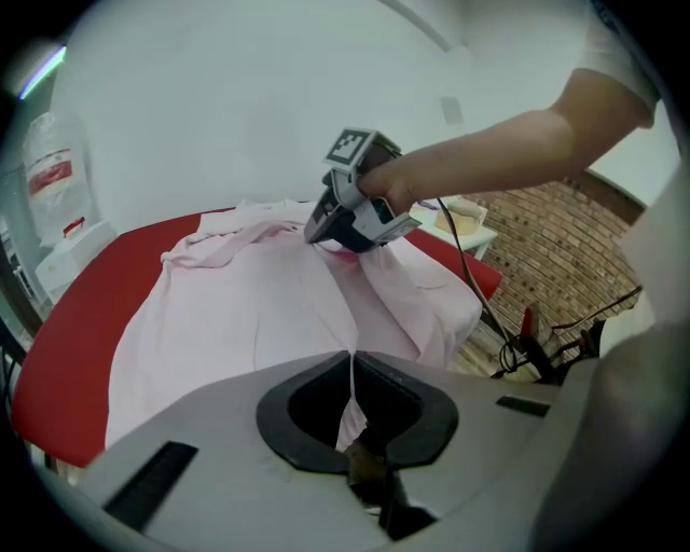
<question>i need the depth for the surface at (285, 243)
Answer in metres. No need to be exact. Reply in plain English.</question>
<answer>0.32 meters, roughly.</answer>
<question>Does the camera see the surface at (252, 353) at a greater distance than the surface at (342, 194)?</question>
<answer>No.</answer>
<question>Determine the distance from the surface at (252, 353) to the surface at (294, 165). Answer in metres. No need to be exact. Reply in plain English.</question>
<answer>Around 0.78 meters.</answer>
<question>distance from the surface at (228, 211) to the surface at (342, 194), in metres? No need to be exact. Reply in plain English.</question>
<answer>0.54 meters or so.</answer>
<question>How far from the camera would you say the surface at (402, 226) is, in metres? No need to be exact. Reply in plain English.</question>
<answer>The camera is 0.18 meters from the surface at (402, 226).</answer>
